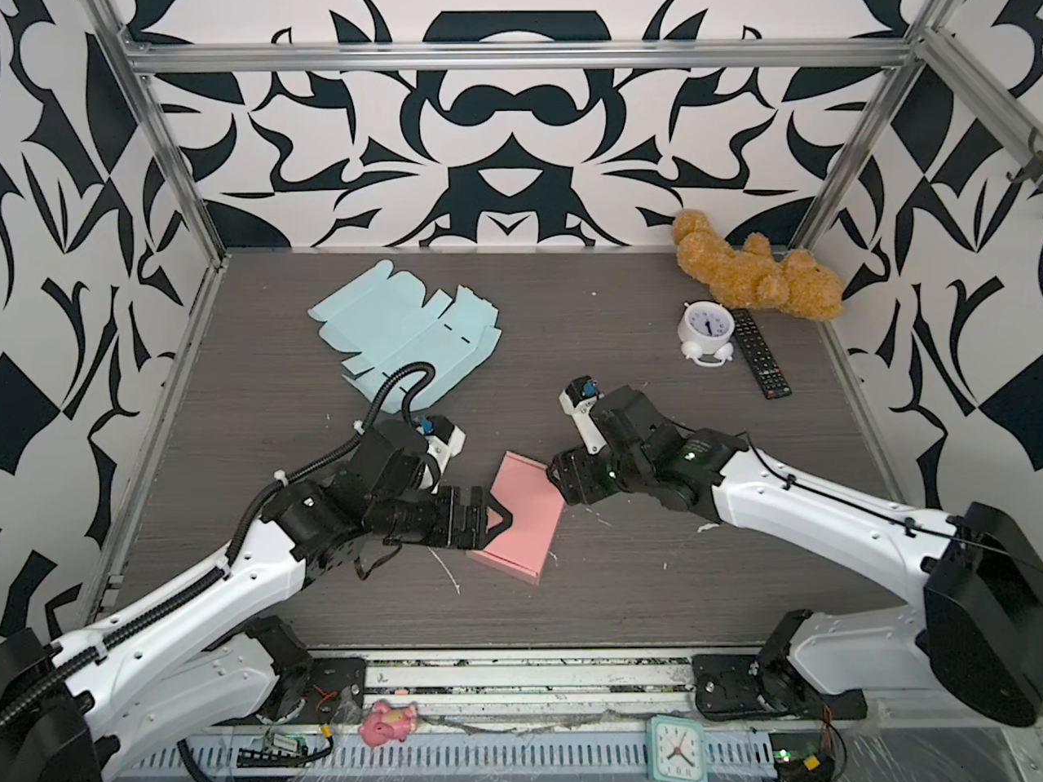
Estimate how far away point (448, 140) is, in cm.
109.6
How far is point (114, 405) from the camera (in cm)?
95.8
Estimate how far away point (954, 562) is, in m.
0.435
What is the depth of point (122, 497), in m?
0.964
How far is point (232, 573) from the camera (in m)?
0.501
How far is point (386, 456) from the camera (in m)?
0.594
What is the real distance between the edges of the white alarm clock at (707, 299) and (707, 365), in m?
0.124
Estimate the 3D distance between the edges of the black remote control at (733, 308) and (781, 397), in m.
0.175
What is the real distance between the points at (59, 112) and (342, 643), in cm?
79.8
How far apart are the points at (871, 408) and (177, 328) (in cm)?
126.3
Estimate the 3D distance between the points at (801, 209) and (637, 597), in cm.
82.0
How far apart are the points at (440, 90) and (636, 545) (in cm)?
77.2
